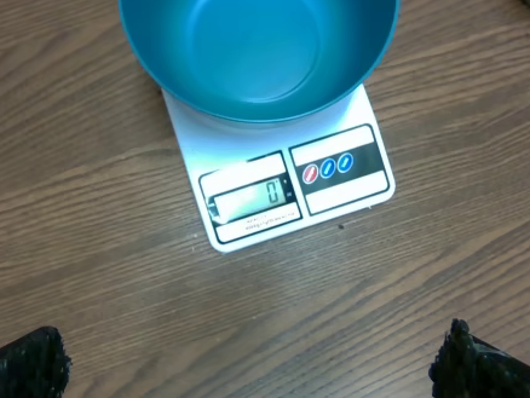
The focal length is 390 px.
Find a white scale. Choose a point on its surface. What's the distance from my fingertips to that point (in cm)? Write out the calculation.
Where the fingertips would meet: at (254, 350), depth: about 9.5 cm
White scale: at (286, 174), depth: about 30.3 cm
Forward = object depth - fingertip depth = 30.3 - 9.5 = 20.8 cm
Right of the fingertips: about 2.2 cm
Down from the fingertips: about -6.2 cm
Total distance = sqrt(forward^2 + right^2 + down^2) = sqrt(20.8^2 + 2.2^2 + (-6.2)^2) = 21.8 cm
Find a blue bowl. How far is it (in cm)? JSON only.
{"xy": [259, 55], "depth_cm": 29.5}
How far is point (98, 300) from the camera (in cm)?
31.0
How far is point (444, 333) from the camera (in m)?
0.312
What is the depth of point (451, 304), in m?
0.315
